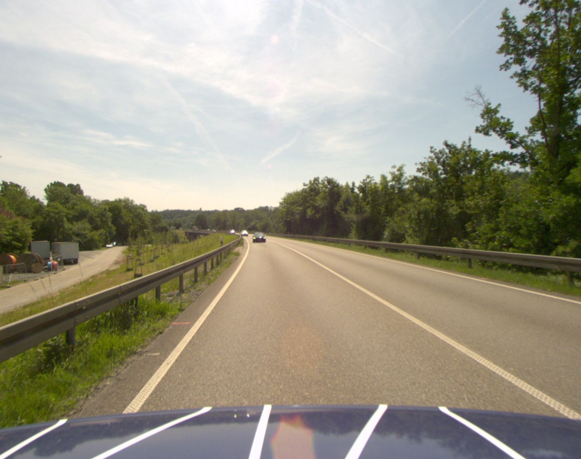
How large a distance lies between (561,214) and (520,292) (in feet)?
15.9

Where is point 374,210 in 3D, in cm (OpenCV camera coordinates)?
(728, -166, 3071)

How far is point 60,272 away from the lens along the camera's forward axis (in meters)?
38.9

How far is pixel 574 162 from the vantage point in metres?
11.7

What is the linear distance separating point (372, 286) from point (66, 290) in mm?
26890

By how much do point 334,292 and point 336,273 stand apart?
3855mm

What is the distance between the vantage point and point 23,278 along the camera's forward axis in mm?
33124

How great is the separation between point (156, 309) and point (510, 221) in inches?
547

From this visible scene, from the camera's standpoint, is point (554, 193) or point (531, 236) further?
point (531, 236)

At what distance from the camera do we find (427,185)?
22.5 meters

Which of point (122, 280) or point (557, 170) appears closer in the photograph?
point (557, 170)

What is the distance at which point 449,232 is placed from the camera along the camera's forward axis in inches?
856

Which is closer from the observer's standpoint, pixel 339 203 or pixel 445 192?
pixel 445 192

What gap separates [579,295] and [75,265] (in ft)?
178

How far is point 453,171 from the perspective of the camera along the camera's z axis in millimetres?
21660

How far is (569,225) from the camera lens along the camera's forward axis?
12457mm

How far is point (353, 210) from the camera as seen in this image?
39.6 meters

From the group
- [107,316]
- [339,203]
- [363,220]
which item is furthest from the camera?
[339,203]

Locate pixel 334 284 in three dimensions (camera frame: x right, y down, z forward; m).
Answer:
(1.30, 1.68, 10.35)

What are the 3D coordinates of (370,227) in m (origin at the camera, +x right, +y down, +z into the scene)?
(7.45, -0.16, 33.01)

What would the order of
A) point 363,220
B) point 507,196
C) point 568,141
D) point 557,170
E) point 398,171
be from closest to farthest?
point 557,170, point 568,141, point 507,196, point 398,171, point 363,220

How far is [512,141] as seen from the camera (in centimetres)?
1492

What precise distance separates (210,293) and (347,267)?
744 cm
